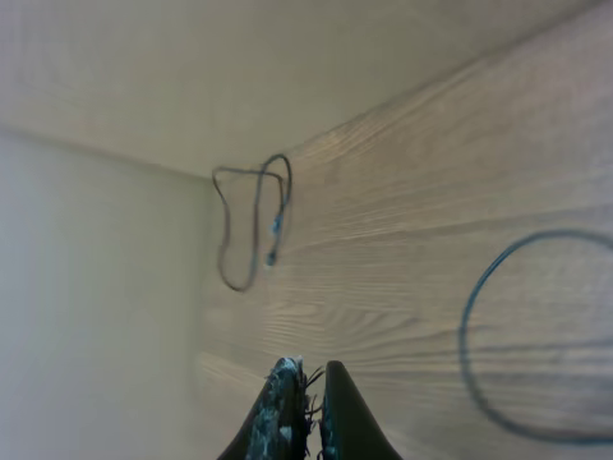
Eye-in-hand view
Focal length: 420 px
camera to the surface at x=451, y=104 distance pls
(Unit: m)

0.423 m or so.

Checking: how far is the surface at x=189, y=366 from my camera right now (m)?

Maybe 0.940 m.

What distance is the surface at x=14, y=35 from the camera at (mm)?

The camera is 456 mm from the surface at x=14, y=35.

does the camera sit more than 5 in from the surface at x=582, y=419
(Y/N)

Y

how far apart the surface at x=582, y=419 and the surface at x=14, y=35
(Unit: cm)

The distance is about 64.1 cm.

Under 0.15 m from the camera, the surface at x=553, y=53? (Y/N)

N

